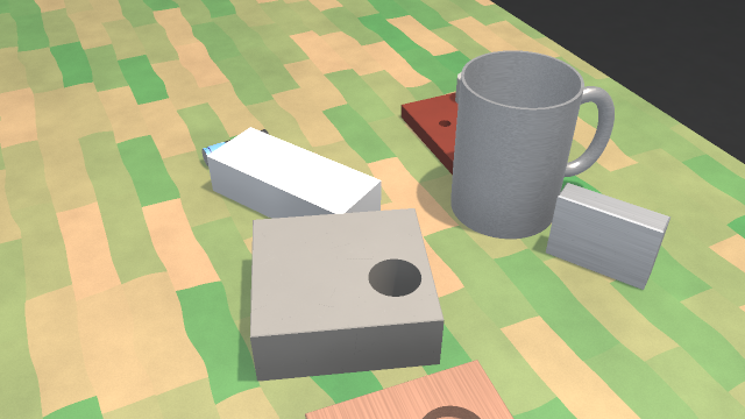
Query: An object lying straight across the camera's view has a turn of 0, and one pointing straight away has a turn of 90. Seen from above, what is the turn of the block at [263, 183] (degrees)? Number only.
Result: 34
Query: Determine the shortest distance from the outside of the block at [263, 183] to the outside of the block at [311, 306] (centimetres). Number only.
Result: 0.4
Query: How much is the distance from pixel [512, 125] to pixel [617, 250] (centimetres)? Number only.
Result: 9.8
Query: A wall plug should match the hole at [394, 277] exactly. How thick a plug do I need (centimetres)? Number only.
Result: 2.9
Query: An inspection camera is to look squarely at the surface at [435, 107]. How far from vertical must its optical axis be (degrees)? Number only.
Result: 0
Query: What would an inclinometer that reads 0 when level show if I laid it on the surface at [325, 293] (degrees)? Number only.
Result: 0
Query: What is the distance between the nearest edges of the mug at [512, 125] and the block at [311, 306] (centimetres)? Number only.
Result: 4.3
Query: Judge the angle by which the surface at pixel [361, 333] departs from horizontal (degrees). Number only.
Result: 89
